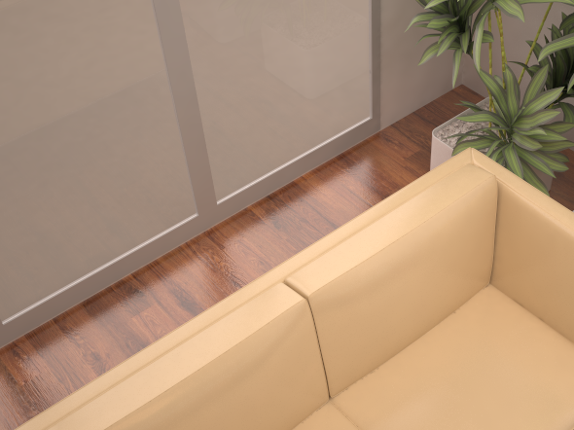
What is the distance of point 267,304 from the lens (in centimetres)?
248

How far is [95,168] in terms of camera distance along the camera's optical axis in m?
3.32

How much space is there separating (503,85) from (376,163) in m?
0.86

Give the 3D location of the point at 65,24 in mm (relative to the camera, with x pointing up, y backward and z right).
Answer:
(628, -2924, -729)

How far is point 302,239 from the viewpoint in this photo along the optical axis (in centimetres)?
382

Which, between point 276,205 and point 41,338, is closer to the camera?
point 41,338

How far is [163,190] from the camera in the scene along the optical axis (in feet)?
11.8

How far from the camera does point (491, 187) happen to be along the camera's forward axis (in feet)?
9.20

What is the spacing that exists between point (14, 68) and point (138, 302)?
115 centimetres

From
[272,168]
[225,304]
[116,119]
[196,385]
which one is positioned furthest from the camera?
[272,168]

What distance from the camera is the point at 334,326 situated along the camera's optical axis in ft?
8.47

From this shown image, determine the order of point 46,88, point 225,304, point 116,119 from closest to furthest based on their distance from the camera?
point 225,304
point 46,88
point 116,119

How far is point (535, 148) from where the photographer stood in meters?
3.19

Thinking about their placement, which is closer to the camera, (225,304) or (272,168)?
(225,304)

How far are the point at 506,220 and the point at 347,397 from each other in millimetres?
800

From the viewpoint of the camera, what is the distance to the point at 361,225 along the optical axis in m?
2.73

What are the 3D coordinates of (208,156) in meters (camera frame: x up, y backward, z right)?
(0.25, -3.66, -0.33)

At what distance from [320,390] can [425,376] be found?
355 millimetres

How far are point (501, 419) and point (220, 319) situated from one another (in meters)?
0.92

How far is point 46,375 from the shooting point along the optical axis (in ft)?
11.1

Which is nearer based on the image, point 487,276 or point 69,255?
point 487,276

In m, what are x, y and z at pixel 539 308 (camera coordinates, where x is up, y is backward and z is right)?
(-0.32, -2.89, 0.87)

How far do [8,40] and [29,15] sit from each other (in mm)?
106
